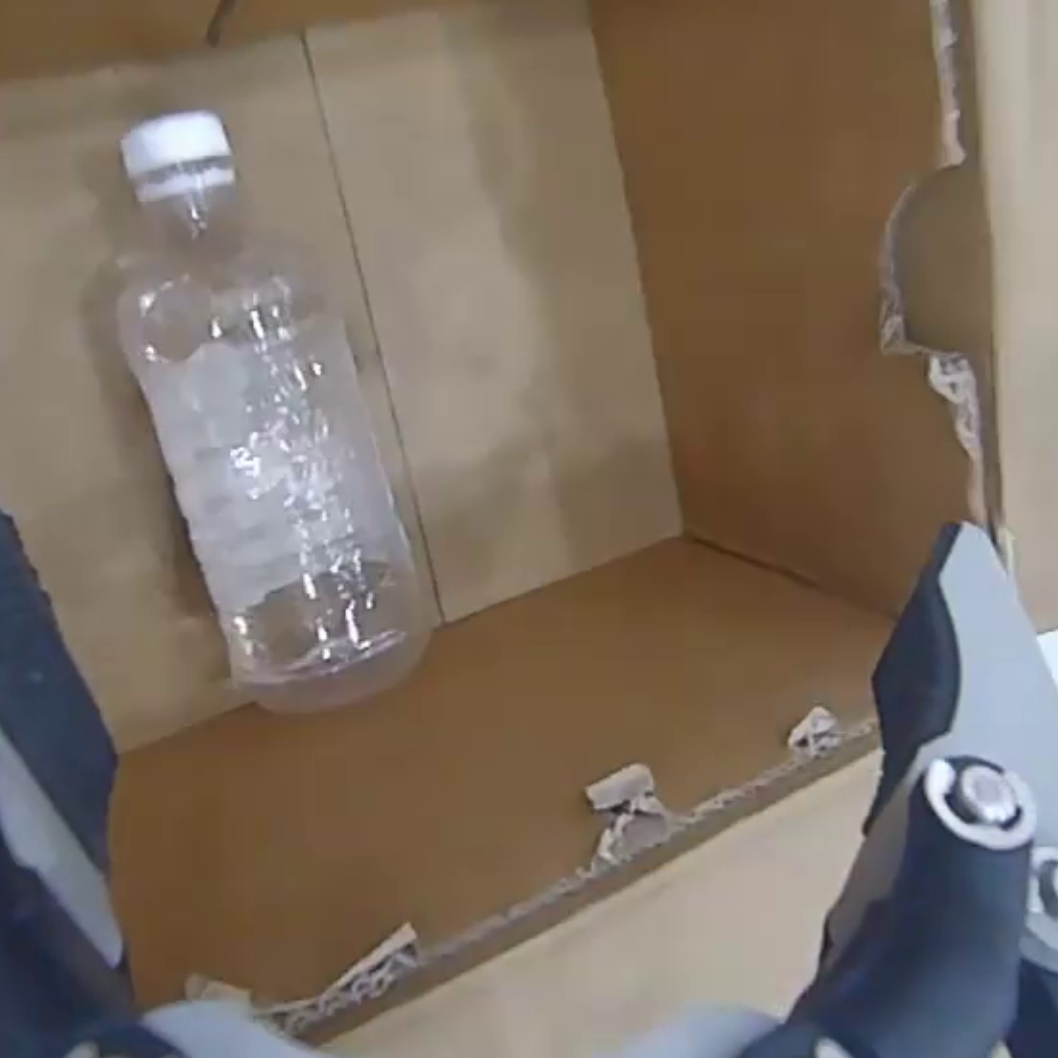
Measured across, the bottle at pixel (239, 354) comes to 7 cm.
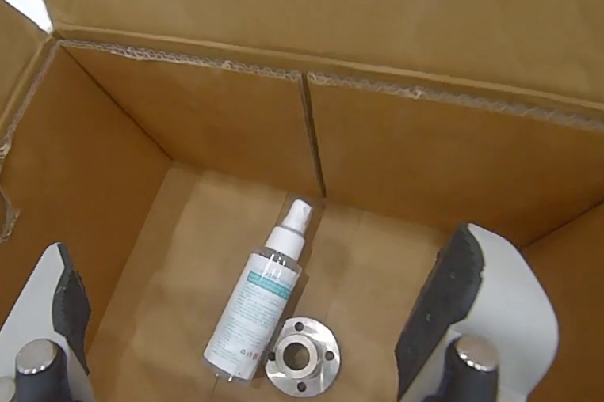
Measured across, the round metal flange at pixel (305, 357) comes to 5 cm.
